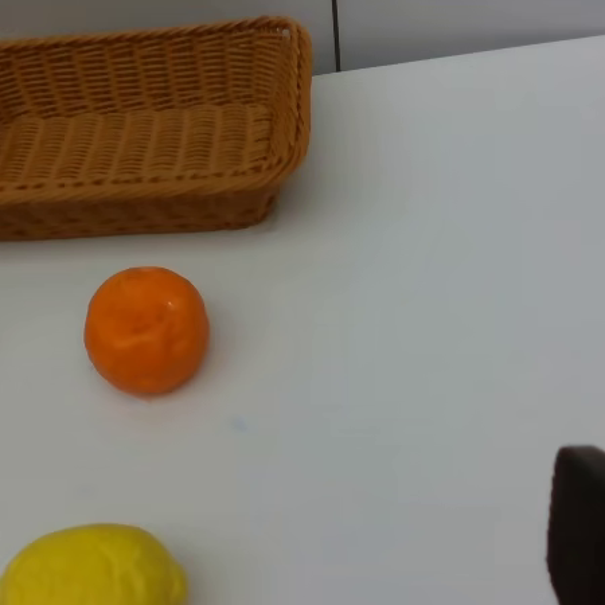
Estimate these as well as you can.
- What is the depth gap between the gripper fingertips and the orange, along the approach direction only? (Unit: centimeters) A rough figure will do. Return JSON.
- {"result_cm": 30}
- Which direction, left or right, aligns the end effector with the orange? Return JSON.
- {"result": "left"}
